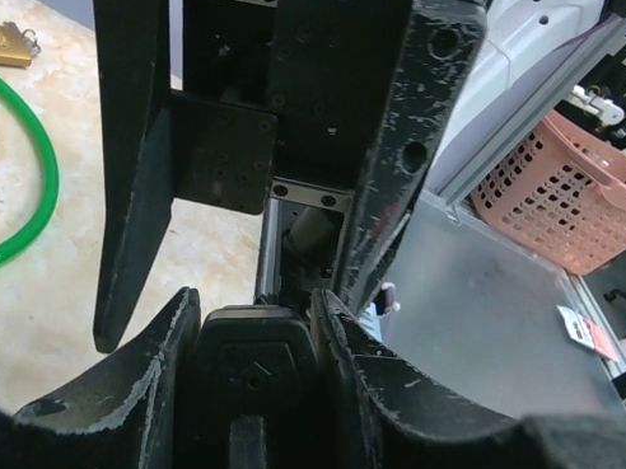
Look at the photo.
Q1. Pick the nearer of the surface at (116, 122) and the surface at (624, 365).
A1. Pretty sure it's the surface at (116, 122).

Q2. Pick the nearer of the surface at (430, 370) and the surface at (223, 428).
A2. Pretty sure it's the surface at (223, 428).

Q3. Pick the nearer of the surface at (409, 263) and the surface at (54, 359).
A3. Pretty sure it's the surface at (54, 359).

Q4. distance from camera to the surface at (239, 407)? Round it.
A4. That's 4 in.

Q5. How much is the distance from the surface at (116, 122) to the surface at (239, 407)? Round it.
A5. The distance is about 4 in.

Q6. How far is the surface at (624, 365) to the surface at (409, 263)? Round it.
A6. 14 in

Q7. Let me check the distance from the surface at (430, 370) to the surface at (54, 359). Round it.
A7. About 14 in.

